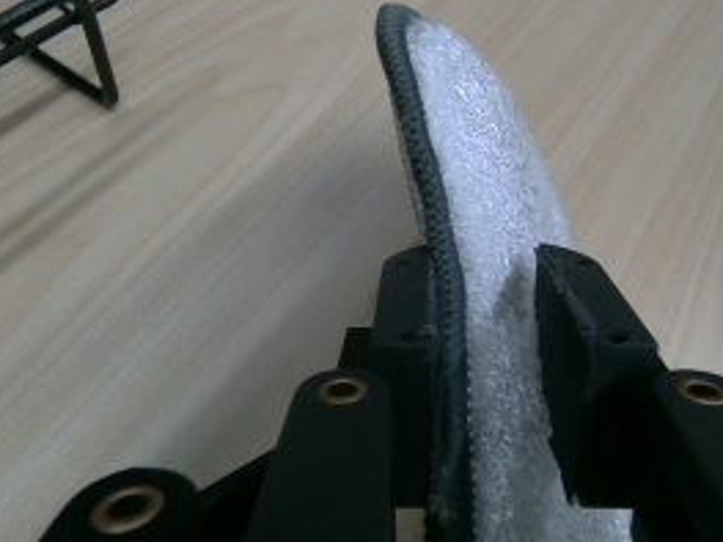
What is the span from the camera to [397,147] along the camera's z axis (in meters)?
0.199

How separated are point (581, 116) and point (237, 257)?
5.38 inches

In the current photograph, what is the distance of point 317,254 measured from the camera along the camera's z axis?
0.176 m

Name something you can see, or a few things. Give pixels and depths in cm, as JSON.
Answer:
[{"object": "insole", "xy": [487, 185], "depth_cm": 12.2}]

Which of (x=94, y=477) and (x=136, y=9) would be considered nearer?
(x=94, y=477)

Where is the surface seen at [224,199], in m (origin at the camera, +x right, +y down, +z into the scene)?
(-0.040, -0.021, 0.182)

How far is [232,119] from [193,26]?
0.045m

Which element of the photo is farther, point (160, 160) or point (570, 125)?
point (570, 125)

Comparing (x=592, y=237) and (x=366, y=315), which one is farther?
(x=592, y=237)

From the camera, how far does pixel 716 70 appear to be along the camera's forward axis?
24.0 centimetres

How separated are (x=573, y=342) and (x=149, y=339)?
0.115 meters

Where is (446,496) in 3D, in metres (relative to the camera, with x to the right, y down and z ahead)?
(0.012, 0.030, 0.080)

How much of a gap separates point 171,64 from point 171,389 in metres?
0.111

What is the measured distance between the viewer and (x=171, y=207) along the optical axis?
17.9cm

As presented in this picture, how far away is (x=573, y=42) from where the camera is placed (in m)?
0.236

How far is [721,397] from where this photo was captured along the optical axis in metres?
0.064

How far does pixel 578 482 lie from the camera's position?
3.04 inches

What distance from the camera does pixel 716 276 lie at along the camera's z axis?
18.8cm
